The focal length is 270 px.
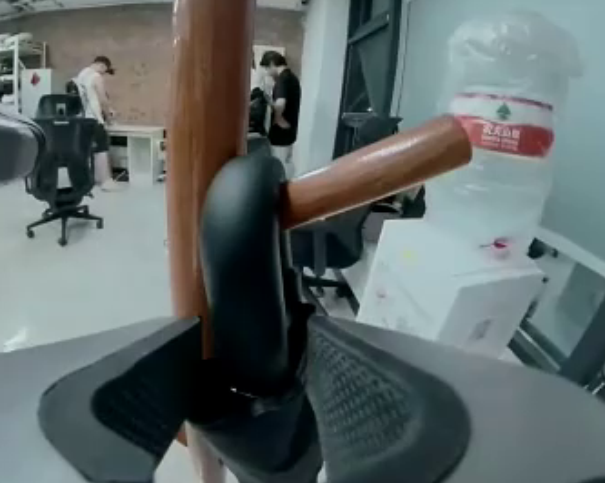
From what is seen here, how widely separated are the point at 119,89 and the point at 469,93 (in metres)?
4.156

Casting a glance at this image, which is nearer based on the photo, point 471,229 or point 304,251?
point 471,229

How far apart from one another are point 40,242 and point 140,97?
2446 mm

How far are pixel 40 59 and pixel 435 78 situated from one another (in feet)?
15.987

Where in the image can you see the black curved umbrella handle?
(235, 247)

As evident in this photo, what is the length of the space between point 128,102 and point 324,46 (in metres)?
2.789

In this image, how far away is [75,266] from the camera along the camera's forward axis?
5.355 ft

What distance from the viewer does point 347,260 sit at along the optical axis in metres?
1.434

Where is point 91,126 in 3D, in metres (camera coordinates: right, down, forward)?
(-1.477, -0.762, 1.455)

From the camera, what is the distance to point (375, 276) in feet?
2.494

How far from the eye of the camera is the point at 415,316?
23.22 inches

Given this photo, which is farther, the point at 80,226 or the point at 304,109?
the point at 304,109

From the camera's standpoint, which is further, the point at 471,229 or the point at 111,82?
the point at 111,82

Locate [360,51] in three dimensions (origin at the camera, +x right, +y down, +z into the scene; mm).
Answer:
(640, -1823, 2294)

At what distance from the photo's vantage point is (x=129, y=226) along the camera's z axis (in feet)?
7.539

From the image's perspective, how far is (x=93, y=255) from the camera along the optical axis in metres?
1.800

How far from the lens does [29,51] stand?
2026 millimetres

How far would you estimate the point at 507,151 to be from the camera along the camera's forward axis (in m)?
0.431
